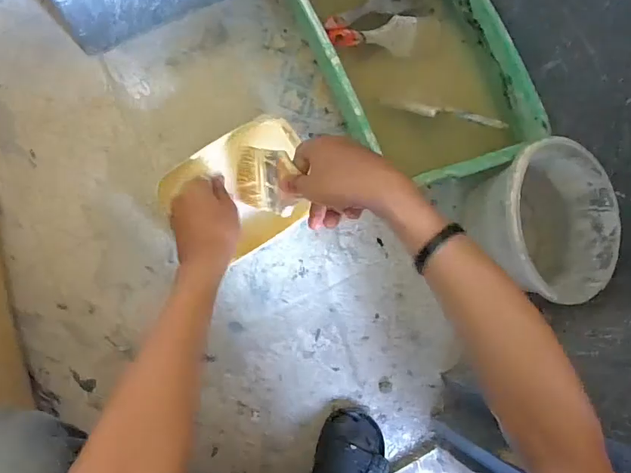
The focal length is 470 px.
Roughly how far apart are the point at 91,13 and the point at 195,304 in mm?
429

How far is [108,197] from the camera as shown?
1.998 feet

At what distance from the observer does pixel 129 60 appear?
638mm

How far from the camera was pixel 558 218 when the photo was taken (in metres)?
0.67

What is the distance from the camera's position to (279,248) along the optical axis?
0.65 m

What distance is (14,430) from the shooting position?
238 mm

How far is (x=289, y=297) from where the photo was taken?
25.68 inches

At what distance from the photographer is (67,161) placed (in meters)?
0.60

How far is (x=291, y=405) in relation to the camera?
24.87 inches

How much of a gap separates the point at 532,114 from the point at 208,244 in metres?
0.53

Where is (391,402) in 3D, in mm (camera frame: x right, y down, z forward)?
(125, 245, 669)

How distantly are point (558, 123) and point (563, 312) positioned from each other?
0.880ft

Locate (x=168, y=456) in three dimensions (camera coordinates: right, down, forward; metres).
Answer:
(-0.090, 0.146, 0.270)

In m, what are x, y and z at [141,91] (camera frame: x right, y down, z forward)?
(-0.250, -0.221, 0.635)

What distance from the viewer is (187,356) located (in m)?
0.34
